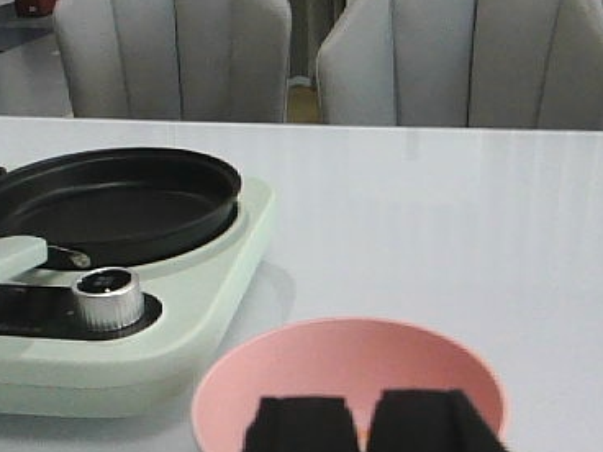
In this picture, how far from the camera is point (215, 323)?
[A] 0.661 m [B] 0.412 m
B
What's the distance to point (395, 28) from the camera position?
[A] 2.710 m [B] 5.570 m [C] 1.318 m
C
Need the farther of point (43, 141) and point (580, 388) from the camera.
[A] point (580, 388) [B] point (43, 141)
B
